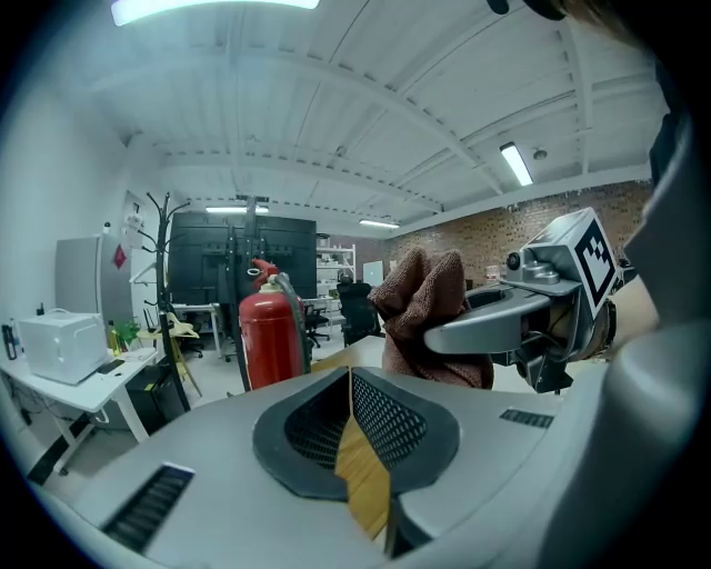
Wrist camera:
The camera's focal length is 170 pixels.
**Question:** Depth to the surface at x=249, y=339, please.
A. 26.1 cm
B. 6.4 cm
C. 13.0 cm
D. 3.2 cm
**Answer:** A.

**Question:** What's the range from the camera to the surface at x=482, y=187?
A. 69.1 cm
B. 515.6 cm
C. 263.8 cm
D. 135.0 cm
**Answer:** C.

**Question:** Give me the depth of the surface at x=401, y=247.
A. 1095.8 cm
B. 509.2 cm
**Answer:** B.

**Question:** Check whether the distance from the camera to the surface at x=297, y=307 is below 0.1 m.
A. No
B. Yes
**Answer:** A.

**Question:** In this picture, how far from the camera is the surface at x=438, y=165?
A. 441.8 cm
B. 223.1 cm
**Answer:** B.

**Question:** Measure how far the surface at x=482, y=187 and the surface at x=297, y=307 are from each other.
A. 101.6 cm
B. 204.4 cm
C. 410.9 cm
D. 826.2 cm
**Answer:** C.

